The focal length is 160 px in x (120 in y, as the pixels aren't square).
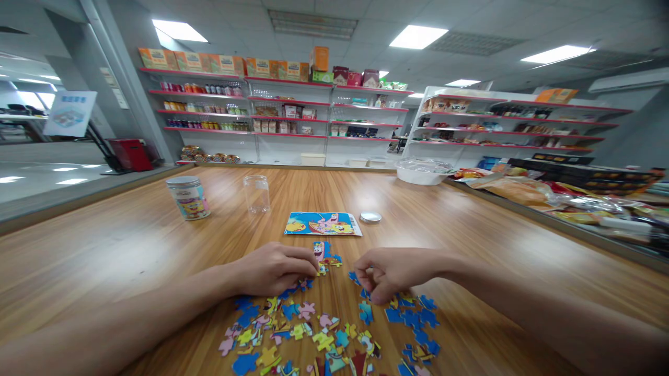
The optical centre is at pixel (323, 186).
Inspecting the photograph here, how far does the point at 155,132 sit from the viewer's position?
7.795ft

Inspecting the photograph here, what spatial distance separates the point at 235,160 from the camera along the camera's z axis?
9.317 feet

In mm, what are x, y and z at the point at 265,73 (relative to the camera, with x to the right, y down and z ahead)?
(-746, -1910, 2086)

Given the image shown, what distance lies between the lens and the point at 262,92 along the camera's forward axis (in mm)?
2314

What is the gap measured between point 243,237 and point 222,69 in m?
2.786

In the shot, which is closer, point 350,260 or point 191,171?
point 350,260

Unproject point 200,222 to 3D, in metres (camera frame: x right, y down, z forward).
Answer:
(-0.283, 0.113, 0.373)

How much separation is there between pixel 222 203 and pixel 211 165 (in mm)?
562

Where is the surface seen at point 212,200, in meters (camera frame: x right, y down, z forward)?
(-0.324, 0.058, 0.474)

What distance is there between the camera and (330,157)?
2936 millimetres

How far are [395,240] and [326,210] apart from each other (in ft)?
0.628

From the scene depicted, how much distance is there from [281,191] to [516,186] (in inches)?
34.59

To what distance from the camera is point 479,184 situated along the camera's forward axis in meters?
0.658

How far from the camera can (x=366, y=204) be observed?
0.495 metres

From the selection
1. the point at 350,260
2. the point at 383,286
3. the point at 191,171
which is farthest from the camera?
the point at 191,171

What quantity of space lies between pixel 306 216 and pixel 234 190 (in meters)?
0.314

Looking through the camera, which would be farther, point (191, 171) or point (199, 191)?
point (191, 171)

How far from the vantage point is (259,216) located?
40.8 cm

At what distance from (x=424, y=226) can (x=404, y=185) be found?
354mm

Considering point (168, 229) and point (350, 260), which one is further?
point (168, 229)

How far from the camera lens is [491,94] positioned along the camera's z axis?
2.310m

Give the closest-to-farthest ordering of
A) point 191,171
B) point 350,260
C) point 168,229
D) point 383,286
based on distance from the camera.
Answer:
point 383,286
point 350,260
point 168,229
point 191,171

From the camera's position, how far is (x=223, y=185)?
614mm
